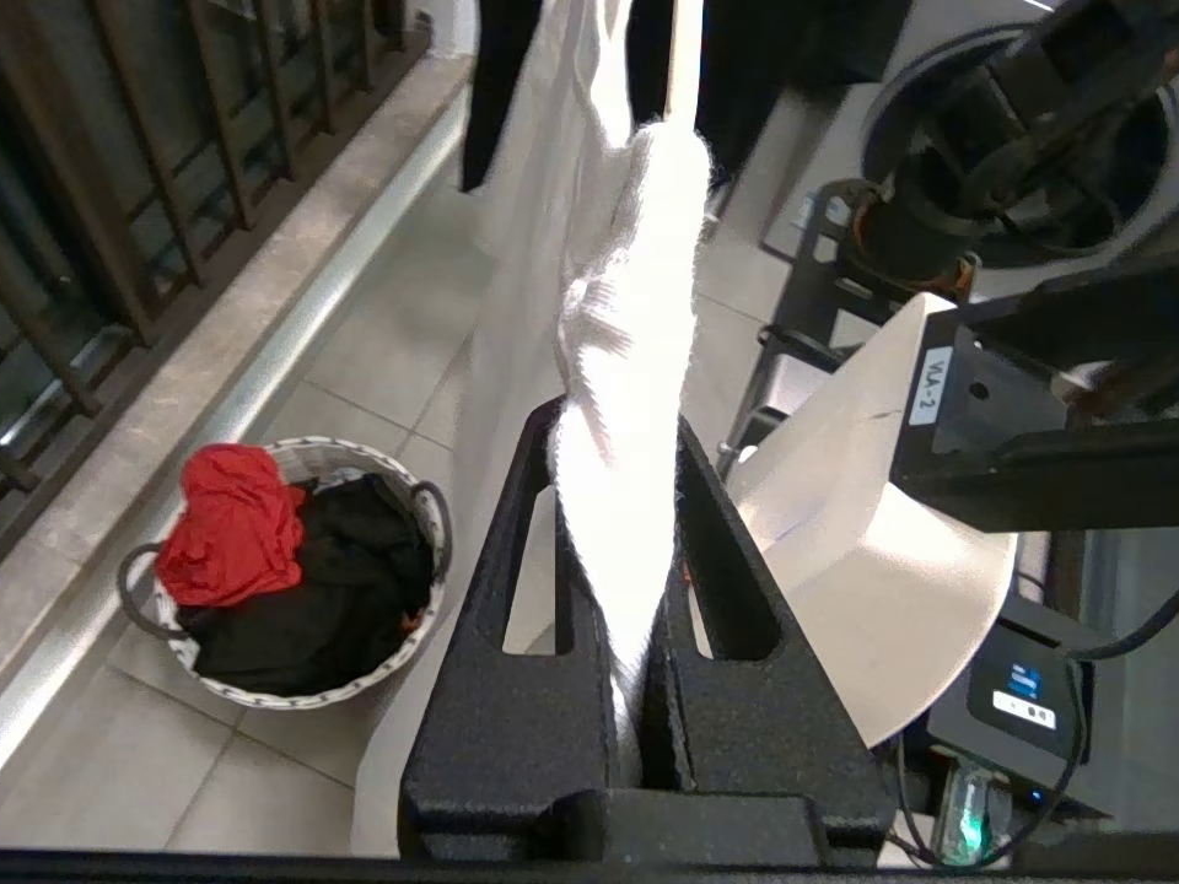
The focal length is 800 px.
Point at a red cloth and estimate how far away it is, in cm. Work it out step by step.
Location: (229, 550)
Endpoints: (226, 605), (234, 444)
Size in pixels = √((234 - 226)² + (605 - 444)²) = 161 px
Real size ≈ 20.3 cm
Distance = focal length × real size / size in pixels = 800 × 20.3 / 161 = 100.9 cm
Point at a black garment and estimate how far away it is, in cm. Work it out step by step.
Location: (305, 636)
Endpoints: (227, 683), (414, 521)
Size in pixels = √((414 - 227)² + (683 - 521)²) = 247 px
Real size ≈ 30.1 cm
Distance = focal length × real size / size in pixels = 800 × 30.1 / 247 = 97.5 cm
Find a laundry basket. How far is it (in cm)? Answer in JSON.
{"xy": [316, 456], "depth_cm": 110.0}
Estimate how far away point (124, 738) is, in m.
1.169
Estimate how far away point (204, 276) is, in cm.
119.3
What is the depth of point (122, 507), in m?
1.073
